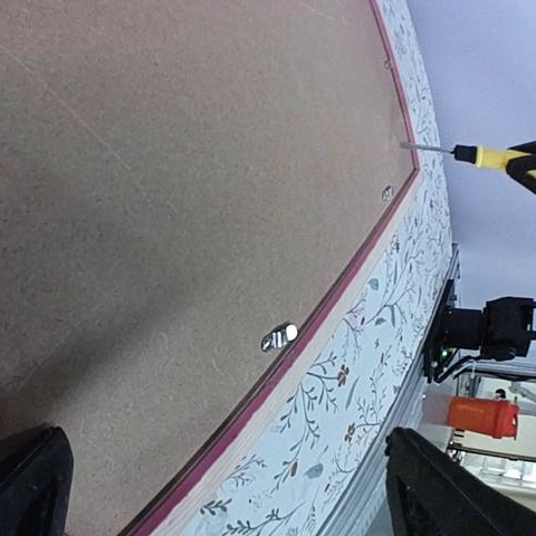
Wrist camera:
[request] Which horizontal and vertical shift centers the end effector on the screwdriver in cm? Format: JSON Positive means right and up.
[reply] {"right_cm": 20.1, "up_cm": 5.6}
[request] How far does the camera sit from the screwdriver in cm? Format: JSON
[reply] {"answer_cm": 25.4}
